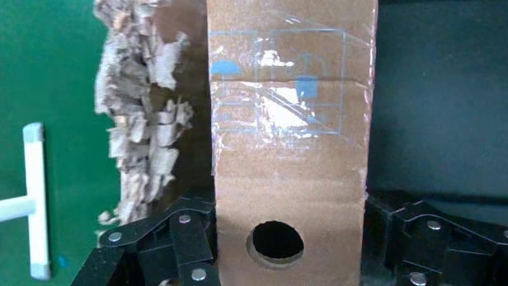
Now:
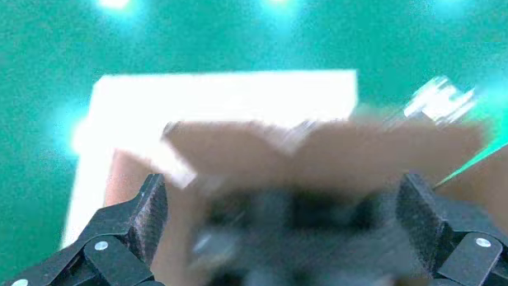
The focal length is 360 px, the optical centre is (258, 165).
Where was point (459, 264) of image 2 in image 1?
on the gripper
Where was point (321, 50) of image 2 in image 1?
out of view
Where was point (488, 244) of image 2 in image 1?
on the gripper
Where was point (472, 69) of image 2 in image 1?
out of view
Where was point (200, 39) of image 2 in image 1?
out of view
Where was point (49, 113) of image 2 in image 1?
out of view
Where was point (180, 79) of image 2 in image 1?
out of view
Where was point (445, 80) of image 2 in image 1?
out of view
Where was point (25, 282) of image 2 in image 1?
on the gripper
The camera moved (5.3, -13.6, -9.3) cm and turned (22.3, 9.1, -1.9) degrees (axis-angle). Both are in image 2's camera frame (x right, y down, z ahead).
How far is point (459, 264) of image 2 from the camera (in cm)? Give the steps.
Match in image 1: it moves with the camera, so can't triangulate
Depth by eye ≈ 9.5 cm
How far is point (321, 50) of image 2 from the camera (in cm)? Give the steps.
Match in image 1: out of view, so can't triangulate
Depth by eye ≈ 45.8 cm
